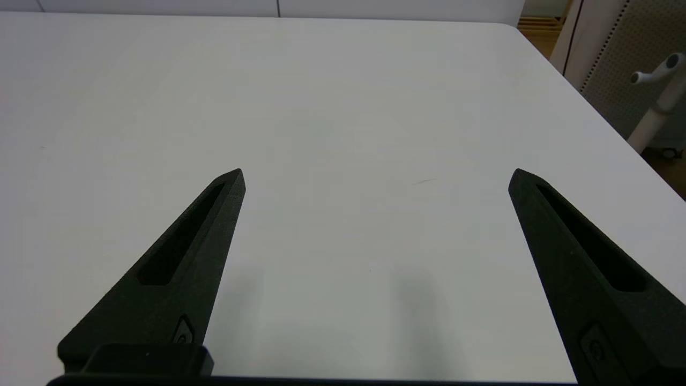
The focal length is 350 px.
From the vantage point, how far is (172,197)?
262mm

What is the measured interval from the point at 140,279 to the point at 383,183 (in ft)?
0.705

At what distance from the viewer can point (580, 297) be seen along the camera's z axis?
0.297ft

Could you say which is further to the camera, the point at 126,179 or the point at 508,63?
the point at 508,63

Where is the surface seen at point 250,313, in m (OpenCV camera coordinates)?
(-0.055, 0.070, 0.203)

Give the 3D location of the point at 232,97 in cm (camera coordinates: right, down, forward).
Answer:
(-11.9, -10.4, 36.9)

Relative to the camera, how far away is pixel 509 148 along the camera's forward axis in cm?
31.8

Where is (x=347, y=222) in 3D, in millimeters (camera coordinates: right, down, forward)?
(3, 20, 250)

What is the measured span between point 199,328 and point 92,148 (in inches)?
11.22

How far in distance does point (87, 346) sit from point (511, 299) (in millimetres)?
215

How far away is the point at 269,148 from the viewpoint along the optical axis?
1.012 ft

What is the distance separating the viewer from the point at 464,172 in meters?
0.292

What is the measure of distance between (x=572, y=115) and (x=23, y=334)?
47.7cm

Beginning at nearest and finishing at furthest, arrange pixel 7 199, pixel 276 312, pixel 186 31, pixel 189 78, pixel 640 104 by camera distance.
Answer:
pixel 276 312
pixel 7 199
pixel 189 78
pixel 186 31
pixel 640 104

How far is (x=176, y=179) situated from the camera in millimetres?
276

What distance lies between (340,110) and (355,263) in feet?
0.602

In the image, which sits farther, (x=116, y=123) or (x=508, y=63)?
(x=508, y=63)

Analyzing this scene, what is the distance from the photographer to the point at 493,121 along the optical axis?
348 millimetres

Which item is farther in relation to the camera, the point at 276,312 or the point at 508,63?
the point at 508,63

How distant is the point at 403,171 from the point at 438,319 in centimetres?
12.8

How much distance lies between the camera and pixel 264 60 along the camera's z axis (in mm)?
435

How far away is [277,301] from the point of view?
0.208m

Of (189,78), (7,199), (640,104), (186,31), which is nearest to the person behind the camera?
(7,199)
